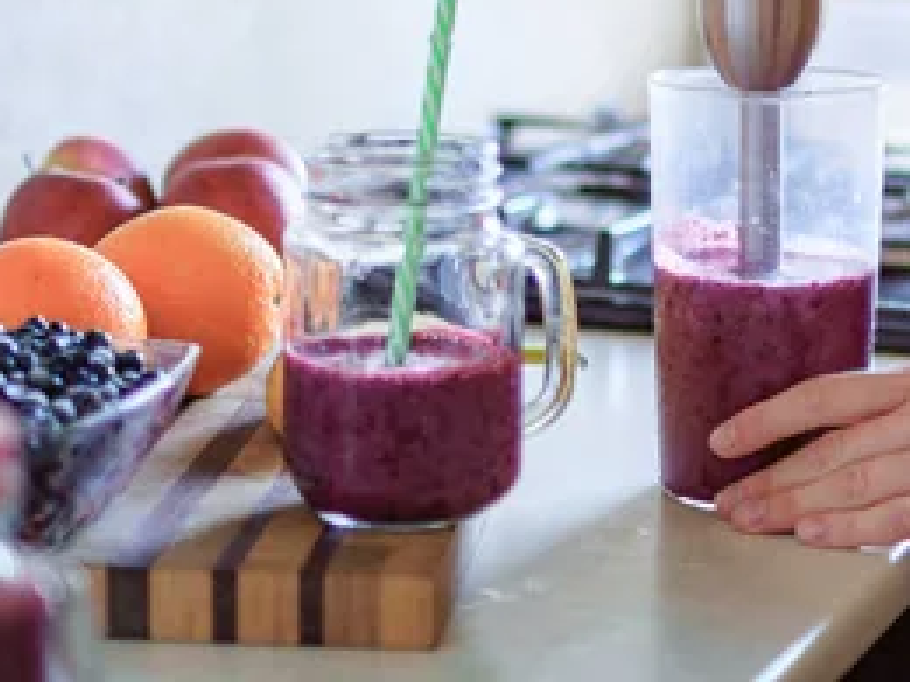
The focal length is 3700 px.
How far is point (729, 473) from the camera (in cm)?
131.4
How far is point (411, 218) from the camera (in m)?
1.237
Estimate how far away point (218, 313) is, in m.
1.415
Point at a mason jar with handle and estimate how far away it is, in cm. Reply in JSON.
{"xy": [453, 347], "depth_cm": 125.1}
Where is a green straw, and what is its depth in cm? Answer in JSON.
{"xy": [425, 166], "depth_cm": 125.3}
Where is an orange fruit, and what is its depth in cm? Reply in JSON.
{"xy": [47, 288], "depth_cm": 133.2}
